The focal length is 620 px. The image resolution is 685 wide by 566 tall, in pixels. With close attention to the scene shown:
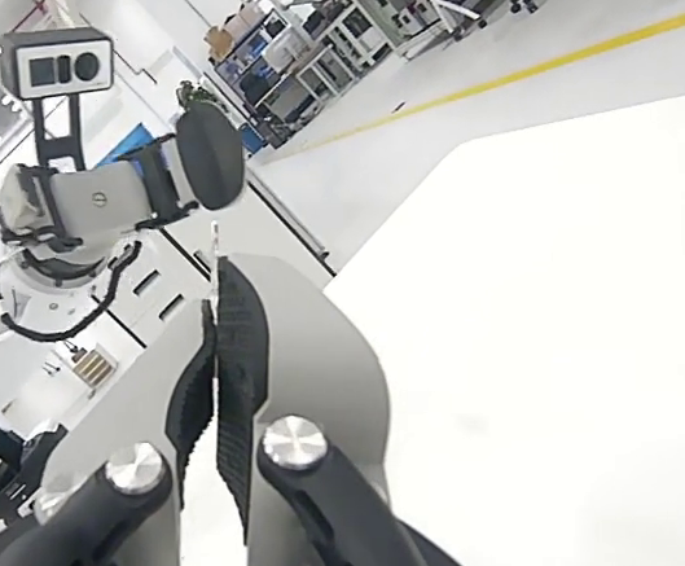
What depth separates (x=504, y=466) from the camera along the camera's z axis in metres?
0.351

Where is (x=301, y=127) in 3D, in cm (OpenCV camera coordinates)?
(-40.6, -162.7, 651.0)

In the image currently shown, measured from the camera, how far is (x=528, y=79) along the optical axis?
3338 mm

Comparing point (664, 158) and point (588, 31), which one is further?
point (588, 31)

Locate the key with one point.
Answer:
[211, 246]

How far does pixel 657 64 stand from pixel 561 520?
249.3 cm

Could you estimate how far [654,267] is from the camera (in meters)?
0.396

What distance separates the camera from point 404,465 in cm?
40.8

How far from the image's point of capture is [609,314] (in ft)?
1.284

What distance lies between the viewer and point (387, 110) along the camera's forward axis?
502.9 centimetres

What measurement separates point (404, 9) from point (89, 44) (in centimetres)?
566.4

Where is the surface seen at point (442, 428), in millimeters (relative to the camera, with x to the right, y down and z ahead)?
(62, 89, 412)

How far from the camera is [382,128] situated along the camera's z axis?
4.730 metres

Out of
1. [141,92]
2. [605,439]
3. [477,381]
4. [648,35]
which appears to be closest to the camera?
[605,439]

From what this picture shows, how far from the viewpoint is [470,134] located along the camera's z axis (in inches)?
131.77

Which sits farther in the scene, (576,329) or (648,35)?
(648,35)

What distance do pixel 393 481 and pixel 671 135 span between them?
0.310 m
